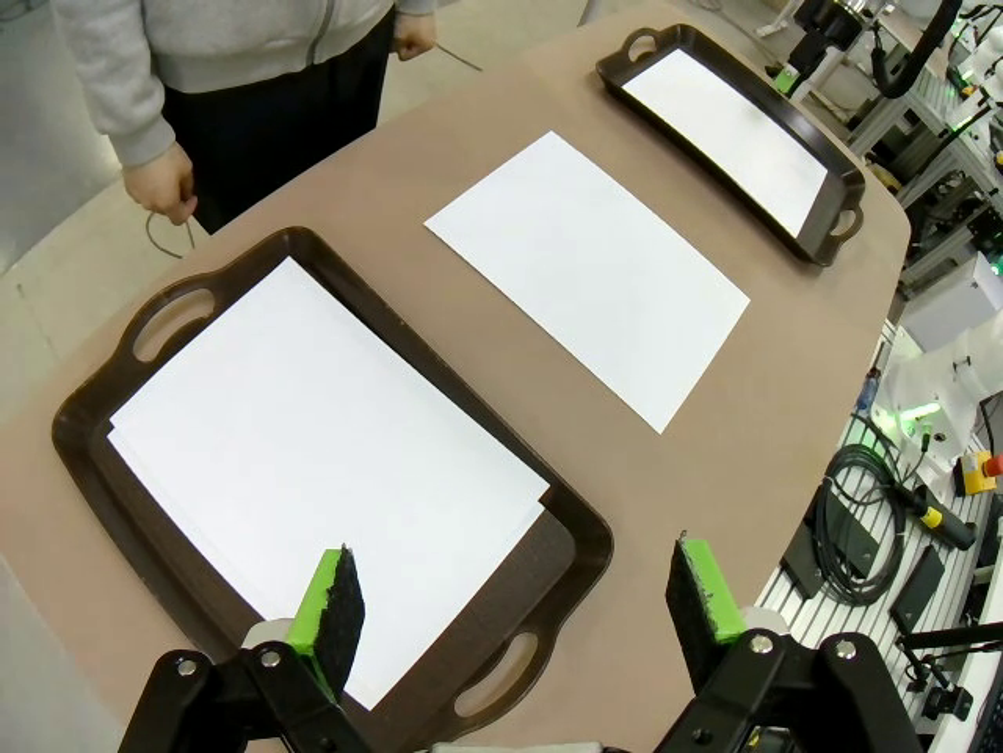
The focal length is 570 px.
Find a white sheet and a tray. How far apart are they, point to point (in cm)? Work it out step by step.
White sheet: at (561, 239), depth ≈ 55.3 cm
Tray: at (549, 573), depth ≈ 43.0 cm
Difference across the image ≈ 29.5 cm
Depth difference = 55.3 - 43.0 = 12.3 cm
Total distance = √(difference across the image² + depth difference²) = √(29.5² + 12.3²) = 32.0 cm
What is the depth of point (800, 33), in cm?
280.7
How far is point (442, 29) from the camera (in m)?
2.009
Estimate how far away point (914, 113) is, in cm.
201.3
